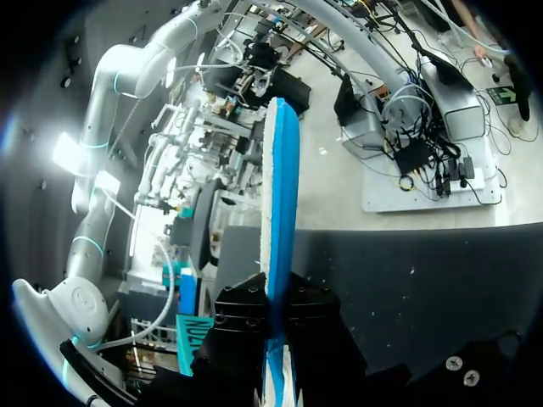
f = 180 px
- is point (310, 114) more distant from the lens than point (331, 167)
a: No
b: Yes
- b
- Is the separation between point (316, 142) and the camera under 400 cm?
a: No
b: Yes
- b
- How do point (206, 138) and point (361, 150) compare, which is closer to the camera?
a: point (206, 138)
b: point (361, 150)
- b
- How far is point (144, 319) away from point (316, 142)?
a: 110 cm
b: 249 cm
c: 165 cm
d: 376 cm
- b
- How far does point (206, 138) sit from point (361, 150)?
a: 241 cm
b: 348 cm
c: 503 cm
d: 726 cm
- b
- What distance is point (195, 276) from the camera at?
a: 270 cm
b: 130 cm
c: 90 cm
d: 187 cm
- b
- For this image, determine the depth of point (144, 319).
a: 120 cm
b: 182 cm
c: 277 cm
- a
